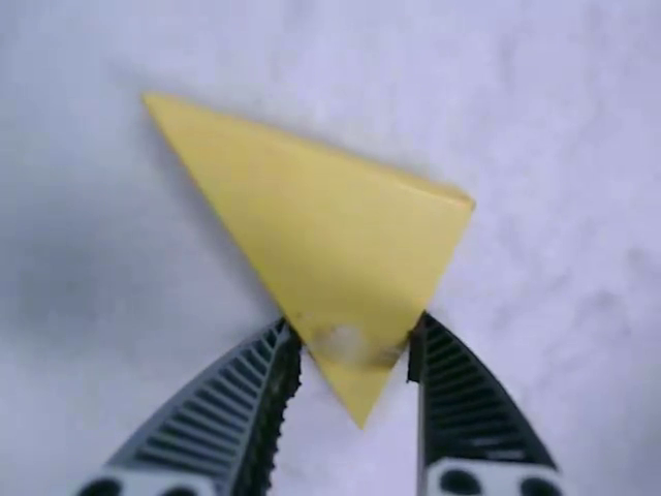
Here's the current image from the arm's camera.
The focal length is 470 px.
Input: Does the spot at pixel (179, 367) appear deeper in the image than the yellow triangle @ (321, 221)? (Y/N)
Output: Y
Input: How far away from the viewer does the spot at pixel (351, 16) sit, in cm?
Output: 8.5 centimetres
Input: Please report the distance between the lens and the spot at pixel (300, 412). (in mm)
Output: 127 millimetres
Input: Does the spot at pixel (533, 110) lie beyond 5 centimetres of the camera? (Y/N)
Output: Y
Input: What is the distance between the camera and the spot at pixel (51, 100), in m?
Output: 0.091 metres
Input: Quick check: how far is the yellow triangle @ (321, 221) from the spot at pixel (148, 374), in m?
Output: 0.063 metres
